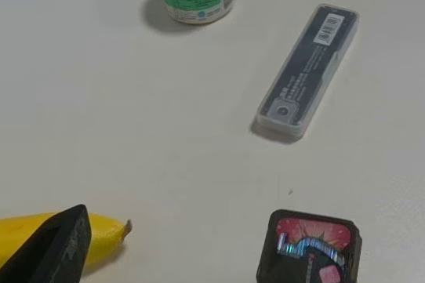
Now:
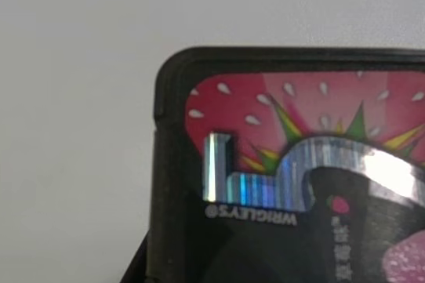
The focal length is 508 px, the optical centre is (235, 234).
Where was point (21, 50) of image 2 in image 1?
[178, 181]
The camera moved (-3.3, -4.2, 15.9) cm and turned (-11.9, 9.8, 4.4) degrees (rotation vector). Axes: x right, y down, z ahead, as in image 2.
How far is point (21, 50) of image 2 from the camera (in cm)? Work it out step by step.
Match in image 1: (178, 181)
Lens distortion: small
Without the rotation = (178, 181) rotated by (11.9, -9.8, -4.4) degrees = (74, 75)
Shift in x = 74 - 21 = 53 px
Pixels from centre = 74 - 235 = -161 px
Depth = (focal length * move right - pixels from centre * move ahead) / shift = (508 * (-3.3) - (-161) * 15.9) / 53 = (-1676.4 - (-2559.9)) / 53 = 883.5 / 53 = 16.7 cm
